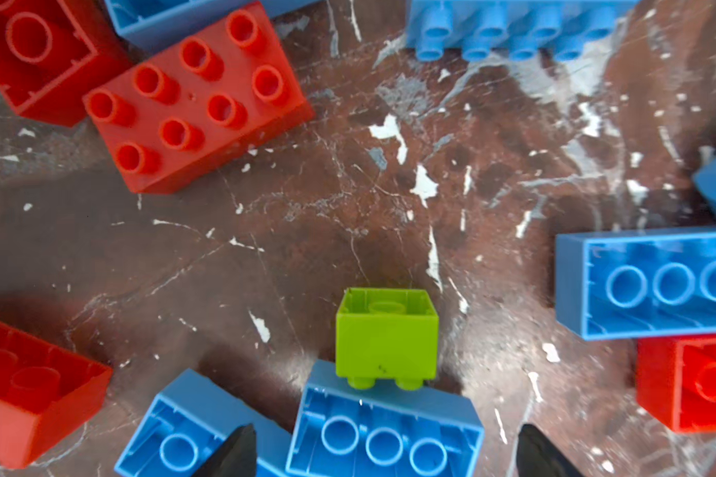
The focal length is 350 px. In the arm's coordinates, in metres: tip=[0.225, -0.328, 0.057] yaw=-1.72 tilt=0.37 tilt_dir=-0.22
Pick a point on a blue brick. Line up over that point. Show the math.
Blue brick: pixel (406, 461)
Going straight down, the gripper lands at: (379, 401)
Gap right in the picture: about 0.010 m
Gap up in the picture: about -0.026 m
Picture right, in the arm's axes = (cos(yaw), sin(yaw)) = (cos(-1.72), sin(-1.72)) = (-0.149, -0.989)
Picture up, in the arm's axes = (-sin(yaw), cos(yaw)) = (0.989, -0.149)
Move = gap right * picture right + gap up * picture up = 0.010 * (-0.149, -0.989) + (-0.026) * (0.989, -0.149) = (-0.027, -0.006) m
New position = tip + move = (0.225, -0.328) + (-0.027, -0.006) = (0.198, -0.334) m
Distance to move = sqrt((-0.027)^2 + (-0.006)^2) = 0.028 m
Already lined up (within 0.02 m)? 0.028 >= 0.02, so no
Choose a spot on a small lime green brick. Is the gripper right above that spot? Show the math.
Small lime green brick: pixel (386, 338)
Going straight down, the gripper lands at: (379, 401)
Gap right in the picture: about 0.001 m
Gap up in the picture: about 0.024 m
Picture right, in the arm's axes = (cos(yaw), sin(yaw)) = (cos(-1.72), sin(-1.72)) = (-0.149, -0.989)
Picture up, in the arm's axes = (-sin(yaw), cos(yaw)) = (0.989, -0.149)
Move = gap right * picture right + gap up * picture up = 0.001 * (-0.149, -0.989) + 0.024 * (0.989, -0.149) = (0.024, -0.005) m
New position = tip + move = (0.225, -0.328) + (0.024, -0.005) = (0.249, -0.333) m
Distance to move = sqrt(0.024^2 + (-0.005)^2) = 0.025 m
Lined up (within 0.02 m)? 0.025 >= 0.02, so no
